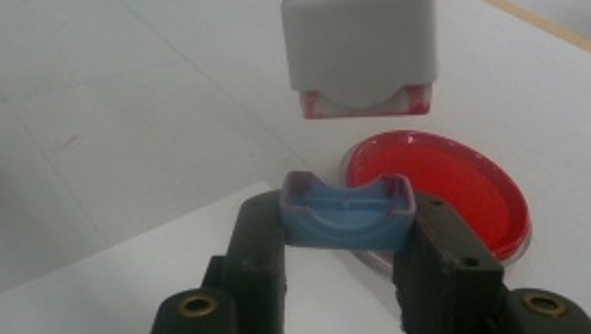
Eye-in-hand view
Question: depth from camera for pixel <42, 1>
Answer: 28.5 centimeters.

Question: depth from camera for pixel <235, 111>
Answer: 23.2 centimeters.

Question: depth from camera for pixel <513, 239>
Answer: 17.3 centimeters.

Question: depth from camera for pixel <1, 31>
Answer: 25.2 centimeters.

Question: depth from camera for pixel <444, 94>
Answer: 28.2 centimeters.

